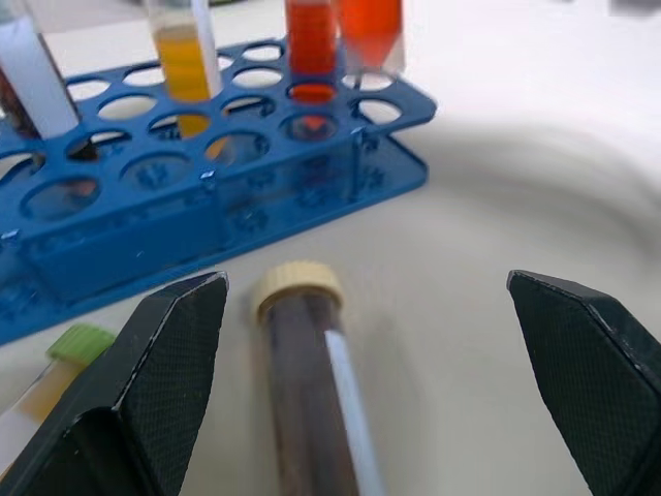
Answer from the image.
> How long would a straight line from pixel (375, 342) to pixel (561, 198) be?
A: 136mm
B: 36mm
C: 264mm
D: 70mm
A
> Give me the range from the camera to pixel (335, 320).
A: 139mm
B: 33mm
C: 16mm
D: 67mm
A
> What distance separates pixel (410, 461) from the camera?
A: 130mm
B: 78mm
A
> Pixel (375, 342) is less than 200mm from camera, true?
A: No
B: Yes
B
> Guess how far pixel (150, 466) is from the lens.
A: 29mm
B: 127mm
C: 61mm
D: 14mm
C
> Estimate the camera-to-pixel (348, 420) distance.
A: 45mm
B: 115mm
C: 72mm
B
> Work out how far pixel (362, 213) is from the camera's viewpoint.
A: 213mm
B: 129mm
A
